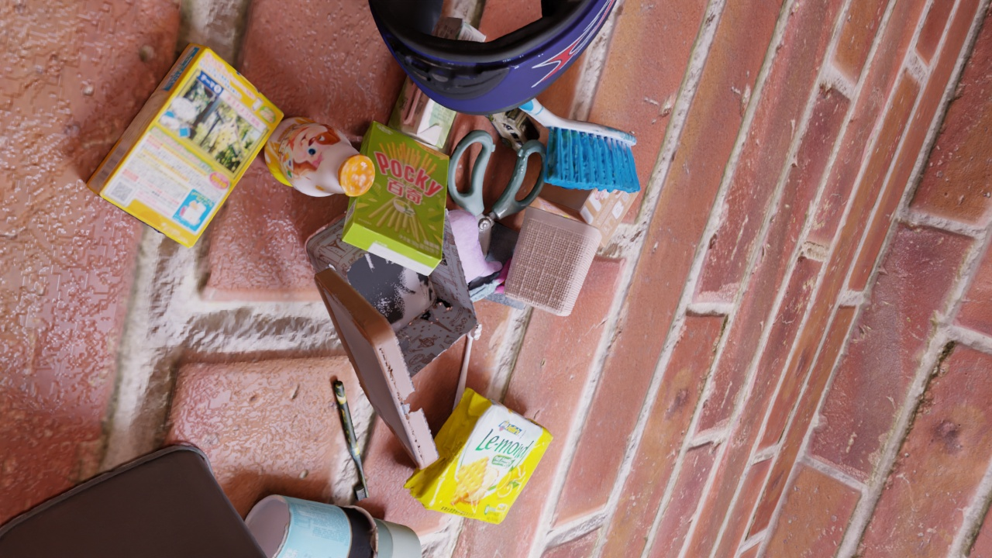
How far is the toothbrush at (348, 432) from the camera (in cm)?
83.2
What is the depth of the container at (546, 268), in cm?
86.2
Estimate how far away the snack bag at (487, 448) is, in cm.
97.2
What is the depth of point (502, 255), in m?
0.915
